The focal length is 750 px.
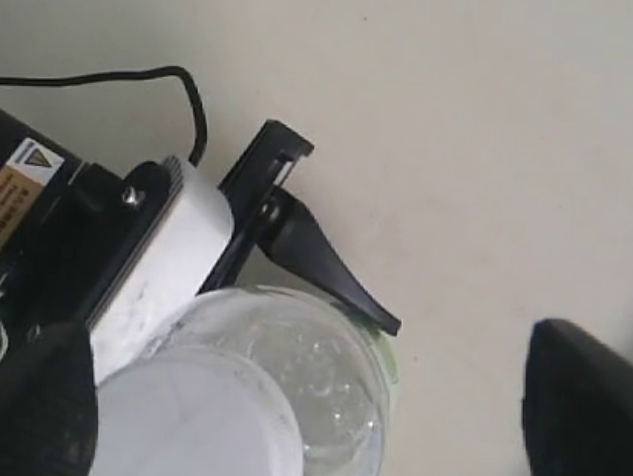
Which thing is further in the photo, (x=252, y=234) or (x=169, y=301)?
(x=252, y=234)

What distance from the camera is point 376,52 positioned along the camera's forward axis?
0.379 metres

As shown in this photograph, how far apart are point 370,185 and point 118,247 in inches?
7.13

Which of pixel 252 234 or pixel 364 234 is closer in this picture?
pixel 252 234

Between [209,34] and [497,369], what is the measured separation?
8.64 inches

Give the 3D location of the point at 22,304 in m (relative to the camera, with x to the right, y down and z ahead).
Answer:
(-0.099, 0.022, 0.258)

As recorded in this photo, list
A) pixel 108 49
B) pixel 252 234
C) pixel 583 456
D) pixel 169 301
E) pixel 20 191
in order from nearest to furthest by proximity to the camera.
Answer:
1. pixel 583 456
2. pixel 169 301
3. pixel 20 191
4. pixel 252 234
5. pixel 108 49

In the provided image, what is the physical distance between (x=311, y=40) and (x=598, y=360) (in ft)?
1.005

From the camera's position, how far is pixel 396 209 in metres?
0.368

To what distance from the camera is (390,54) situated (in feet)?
1.240

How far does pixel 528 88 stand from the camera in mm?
367

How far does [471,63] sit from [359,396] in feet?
0.775

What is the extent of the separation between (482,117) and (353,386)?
0.724 ft

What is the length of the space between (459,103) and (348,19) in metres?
0.072

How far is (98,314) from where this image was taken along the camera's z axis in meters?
0.210

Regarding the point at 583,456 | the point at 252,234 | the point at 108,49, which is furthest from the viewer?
the point at 108,49

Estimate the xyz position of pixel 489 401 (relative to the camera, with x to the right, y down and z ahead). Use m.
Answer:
(0.078, 0.073, 0.351)

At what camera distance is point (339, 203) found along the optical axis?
372mm

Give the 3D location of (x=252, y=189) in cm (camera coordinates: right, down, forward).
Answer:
(-2.5, -1.9, 29.3)

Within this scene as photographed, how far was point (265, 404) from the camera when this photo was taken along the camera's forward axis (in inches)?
5.27

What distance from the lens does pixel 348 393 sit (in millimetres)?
178

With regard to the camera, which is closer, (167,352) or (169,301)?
(167,352)

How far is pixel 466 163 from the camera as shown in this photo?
1.202 ft
